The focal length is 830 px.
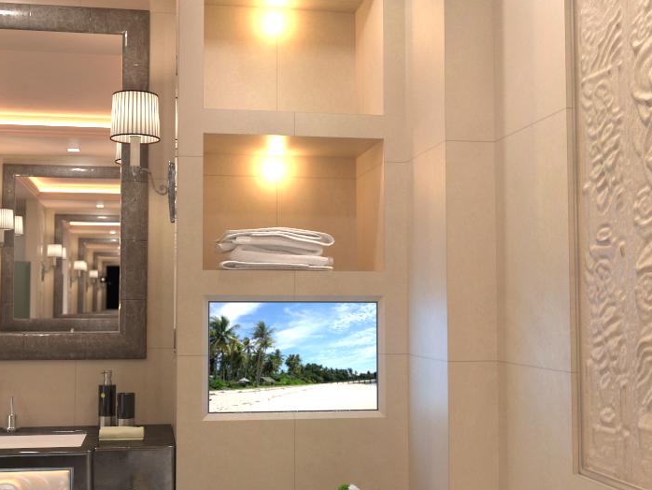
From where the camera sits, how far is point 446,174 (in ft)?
8.00

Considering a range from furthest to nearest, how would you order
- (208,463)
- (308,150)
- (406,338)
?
(308,150) → (406,338) → (208,463)

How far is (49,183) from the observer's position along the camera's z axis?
119 inches

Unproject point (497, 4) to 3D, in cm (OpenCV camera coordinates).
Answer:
(50, -70, 247)

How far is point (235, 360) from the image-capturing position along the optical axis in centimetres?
266

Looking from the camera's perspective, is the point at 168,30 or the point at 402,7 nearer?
the point at 402,7

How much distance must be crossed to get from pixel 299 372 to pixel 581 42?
51.8 inches

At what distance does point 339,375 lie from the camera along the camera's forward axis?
2.73 metres

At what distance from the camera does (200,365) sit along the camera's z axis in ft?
8.58

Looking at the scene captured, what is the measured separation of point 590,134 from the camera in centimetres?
200

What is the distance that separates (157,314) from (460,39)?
1472 millimetres

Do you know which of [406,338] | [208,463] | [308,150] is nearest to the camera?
[208,463]

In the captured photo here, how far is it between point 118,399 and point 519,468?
137 cm

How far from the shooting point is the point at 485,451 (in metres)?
2.40

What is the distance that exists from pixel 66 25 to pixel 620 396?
2.31 m

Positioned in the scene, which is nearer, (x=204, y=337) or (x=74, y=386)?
(x=204, y=337)

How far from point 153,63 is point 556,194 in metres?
1.71

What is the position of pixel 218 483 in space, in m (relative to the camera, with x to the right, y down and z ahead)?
(-0.34, 0.76, 2.60)

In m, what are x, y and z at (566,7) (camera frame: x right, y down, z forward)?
(0.59, -0.58, 2.08)

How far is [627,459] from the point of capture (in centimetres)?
183

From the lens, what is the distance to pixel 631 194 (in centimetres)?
183

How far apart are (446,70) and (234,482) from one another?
142cm

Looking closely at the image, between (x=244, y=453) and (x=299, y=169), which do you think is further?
(x=299, y=169)
